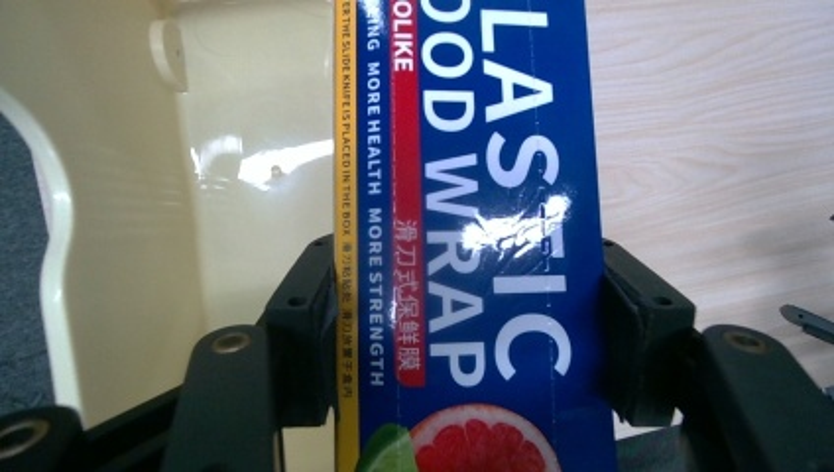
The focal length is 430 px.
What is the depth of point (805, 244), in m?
0.436
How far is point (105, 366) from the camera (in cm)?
21.0
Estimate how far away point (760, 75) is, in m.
0.419
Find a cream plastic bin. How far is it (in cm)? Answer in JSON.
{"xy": [166, 93], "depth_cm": 31.5}
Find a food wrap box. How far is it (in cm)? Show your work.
Position in the image: (471, 238)
Edge pixels: (337, 237), (600, 234)
Apparent size = √((600 − 337)² + (237 − 234)²) = 263 px
True size ≈ 5.5 cm
Depth = focal length × true size / apparent size = 430 × 5.5 / 263 = 9.0 cm
